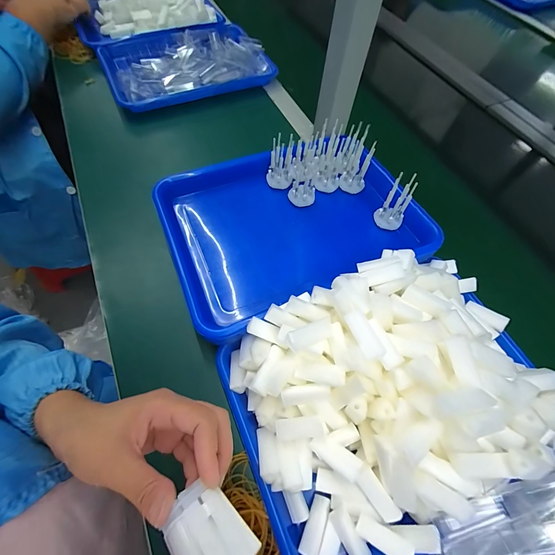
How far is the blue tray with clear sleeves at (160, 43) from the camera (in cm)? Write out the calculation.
Opposite edges: (110, 89), (266, 54)
Actual size: about 33.9 cm
Size in pixels = sqrt((266 - 110)^2 + (89 - 54)^2) = 160 px
Focal length: about 290 px
Distance from the camera = focal length * actual size / size in pixels = 290 * 33.9 / 160 = 61.4 cm
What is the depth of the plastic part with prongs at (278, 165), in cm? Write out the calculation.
Opposite edges: (280, 133), (279, 189)
Actual size: about 8.1 cm
Size in pixels = sqrt((280 - 279)^2 + (189 - 133)^2) = 56 px
Distance from the camera = focal length * actual size / size in pixels = 290 * 8.1 / 56 = 41.9 cm
